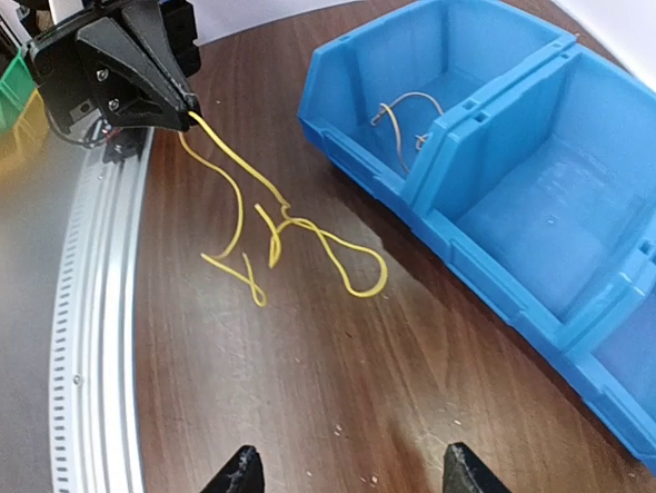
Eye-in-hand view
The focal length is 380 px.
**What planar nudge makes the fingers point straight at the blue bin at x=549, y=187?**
right: 7.8 inches, up: 0.9 inches

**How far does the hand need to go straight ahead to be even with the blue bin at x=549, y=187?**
10.7 inches

